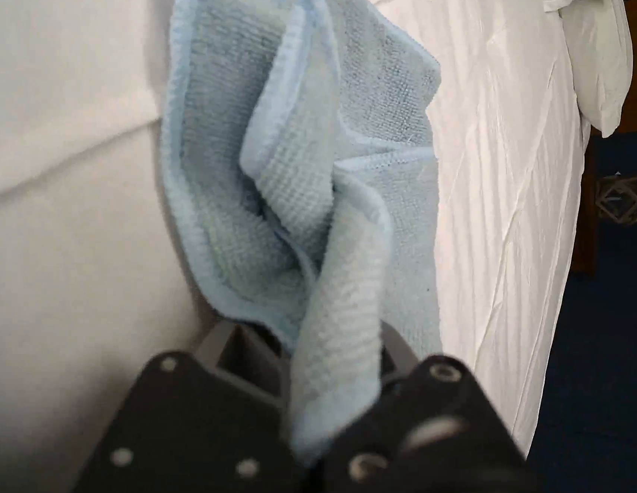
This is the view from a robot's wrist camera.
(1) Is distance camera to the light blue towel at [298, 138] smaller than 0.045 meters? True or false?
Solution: false
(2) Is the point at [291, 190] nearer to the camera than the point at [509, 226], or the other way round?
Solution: I'd say the point at [291, 190].
